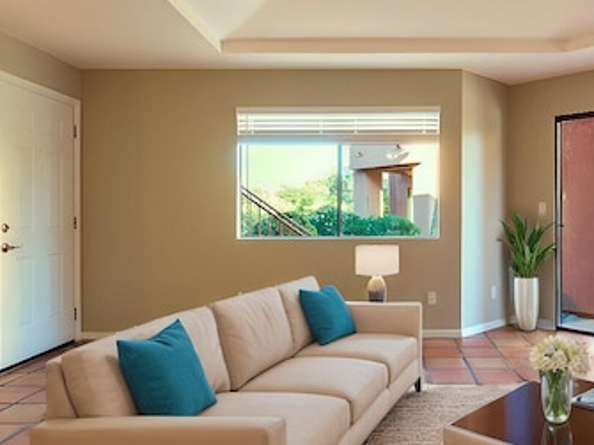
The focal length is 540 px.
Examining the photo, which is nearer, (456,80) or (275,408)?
(275,408)

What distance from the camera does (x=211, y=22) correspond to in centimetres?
454

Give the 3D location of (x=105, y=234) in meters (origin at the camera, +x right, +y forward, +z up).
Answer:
(-1.79, 5.64, -0.12)

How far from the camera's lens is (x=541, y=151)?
543cm

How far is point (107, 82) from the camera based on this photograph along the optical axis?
5.66 metres

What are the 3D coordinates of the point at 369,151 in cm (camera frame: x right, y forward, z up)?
(75, 538, 71)

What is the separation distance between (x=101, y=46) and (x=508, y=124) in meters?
4.04

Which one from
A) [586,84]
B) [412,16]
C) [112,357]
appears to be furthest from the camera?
[586,84]

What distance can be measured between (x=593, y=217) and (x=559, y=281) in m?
0.75

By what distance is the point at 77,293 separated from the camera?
565 centimetres

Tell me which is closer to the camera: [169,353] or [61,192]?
[169,353]

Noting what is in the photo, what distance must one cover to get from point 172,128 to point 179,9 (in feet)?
5.46

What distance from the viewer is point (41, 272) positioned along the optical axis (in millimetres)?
5156

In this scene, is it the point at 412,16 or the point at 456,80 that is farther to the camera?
the point at 456,80

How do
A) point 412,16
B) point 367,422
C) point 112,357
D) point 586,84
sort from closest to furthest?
point 112,357
point 367,422
point 412,16
point 586,84

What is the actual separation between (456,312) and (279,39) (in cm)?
303

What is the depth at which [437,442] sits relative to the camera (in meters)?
2.81

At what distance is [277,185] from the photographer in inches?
219

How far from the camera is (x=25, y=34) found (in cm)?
473

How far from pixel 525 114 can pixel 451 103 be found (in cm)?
106

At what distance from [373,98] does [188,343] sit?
142 inches

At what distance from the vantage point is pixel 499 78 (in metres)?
5.48

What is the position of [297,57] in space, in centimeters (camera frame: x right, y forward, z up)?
(3, 498, 149)
